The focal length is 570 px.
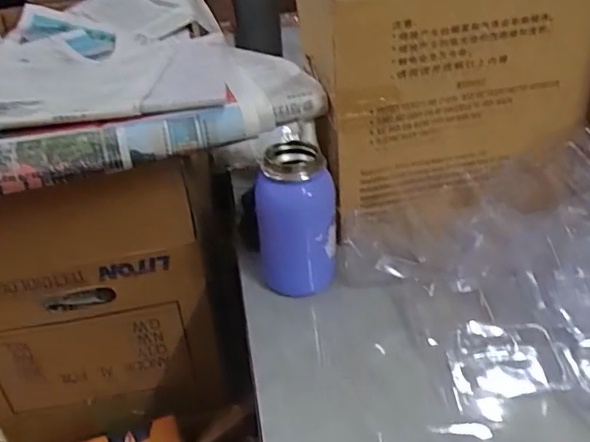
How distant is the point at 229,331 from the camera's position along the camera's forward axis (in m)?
0.893

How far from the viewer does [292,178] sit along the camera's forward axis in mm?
501

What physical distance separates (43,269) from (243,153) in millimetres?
292

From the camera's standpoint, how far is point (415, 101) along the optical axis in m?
0.564

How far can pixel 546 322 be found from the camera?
0.494 m

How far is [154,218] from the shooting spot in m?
0.633

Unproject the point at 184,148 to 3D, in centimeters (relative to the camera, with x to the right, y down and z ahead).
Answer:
(-10.2, -6.8, 53.0)

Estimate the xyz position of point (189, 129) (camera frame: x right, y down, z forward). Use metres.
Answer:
(-0.098, -0.085, 0.531)

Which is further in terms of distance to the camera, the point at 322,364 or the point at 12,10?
the point at 12,10

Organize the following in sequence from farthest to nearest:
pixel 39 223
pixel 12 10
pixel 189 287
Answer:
pixel 12 10 > pixel 189 287 > pixel 39 223

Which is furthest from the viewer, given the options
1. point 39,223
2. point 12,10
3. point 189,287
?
point 12,10

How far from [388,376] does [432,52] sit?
30.1cm

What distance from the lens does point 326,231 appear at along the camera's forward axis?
53.1 centimetres

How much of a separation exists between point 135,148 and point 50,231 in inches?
6.81

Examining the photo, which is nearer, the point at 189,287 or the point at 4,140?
the point at 4,140

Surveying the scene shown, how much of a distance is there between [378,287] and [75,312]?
391mm

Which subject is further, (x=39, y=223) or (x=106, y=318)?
(x=106, y=318)

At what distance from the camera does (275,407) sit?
450mm

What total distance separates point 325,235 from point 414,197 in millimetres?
142

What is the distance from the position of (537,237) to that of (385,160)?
164 mm

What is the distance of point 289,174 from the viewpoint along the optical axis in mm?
500

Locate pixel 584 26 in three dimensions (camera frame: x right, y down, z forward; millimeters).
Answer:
(283, -190, 557)

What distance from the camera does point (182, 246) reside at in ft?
2.231
